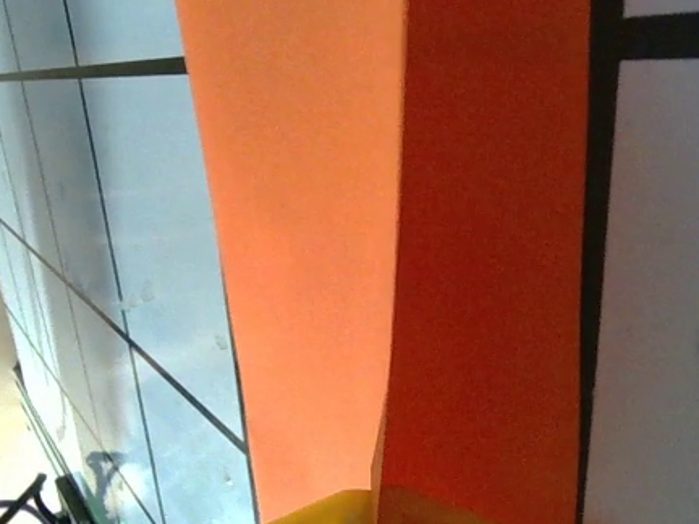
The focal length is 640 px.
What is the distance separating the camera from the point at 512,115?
7.1cm

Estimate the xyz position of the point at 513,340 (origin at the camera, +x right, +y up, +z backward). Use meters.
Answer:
(0.020, -0.010, -0.077)

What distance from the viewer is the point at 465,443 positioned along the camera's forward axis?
0.084 meters

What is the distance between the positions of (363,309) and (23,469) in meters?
0.760

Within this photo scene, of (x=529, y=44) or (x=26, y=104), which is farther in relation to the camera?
(x=26, y=104)

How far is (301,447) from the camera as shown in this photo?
141mm

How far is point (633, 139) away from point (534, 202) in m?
0.012

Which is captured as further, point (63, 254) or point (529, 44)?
point (63, 254)

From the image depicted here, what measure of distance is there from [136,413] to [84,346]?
78mm

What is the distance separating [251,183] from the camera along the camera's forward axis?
0.130m

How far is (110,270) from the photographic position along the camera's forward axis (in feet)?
0.813

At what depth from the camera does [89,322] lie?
0.302 meters

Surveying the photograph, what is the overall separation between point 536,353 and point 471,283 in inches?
0.45

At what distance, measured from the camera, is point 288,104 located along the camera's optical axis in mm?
111

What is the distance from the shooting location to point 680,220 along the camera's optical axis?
0.062 m

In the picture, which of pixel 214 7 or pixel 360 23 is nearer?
pixel 360 23

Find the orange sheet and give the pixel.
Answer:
(390, 183)

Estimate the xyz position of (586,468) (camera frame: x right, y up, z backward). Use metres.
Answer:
(0.030, -0.026, -0.078)
